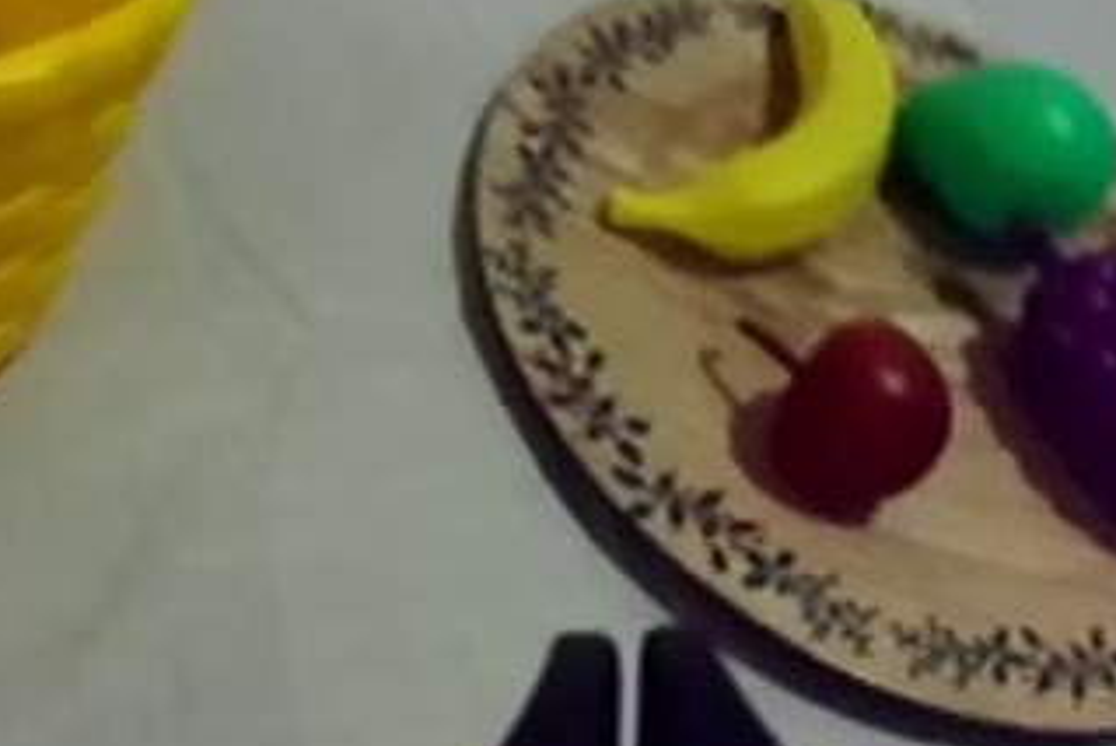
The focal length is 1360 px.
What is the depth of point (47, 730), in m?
0.275
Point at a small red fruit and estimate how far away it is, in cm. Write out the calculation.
Position in the image: (858, 425)
Edges: (768, 437), (950, 399)
Apparent span = sqrt((950 - 768)**2 + (437 - 399)**2) = 186 px
Real span ~ 5.1 cm
Depth = focal length * real span / apparent span = 1360 * 5.1 / 186 = 37.3 cm
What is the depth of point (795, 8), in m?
0.490
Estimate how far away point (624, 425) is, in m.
0.367
